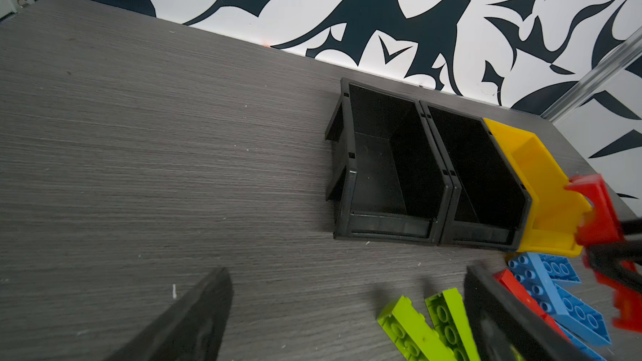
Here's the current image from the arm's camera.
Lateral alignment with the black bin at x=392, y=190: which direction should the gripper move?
right
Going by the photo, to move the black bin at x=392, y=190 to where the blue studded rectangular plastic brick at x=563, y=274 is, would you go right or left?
right
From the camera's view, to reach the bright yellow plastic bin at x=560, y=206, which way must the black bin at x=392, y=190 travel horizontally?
right
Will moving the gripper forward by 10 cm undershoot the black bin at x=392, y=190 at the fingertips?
yes
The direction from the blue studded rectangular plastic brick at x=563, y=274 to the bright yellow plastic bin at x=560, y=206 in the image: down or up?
up
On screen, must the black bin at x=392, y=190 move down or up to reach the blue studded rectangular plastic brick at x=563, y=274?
down
